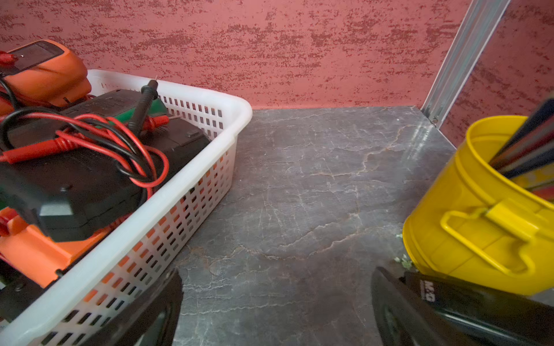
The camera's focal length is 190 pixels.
* **camera range to the multimeter at pixel (45, 75) (inches):** 7.8
* **in-plane offset from the gripper axis to the multimeter at pixel (45, 75) (inches):** left 9.3, then up 3.1
* **gripper tip distance to the white basket at pixel (193, 201) (inches):** 4.5
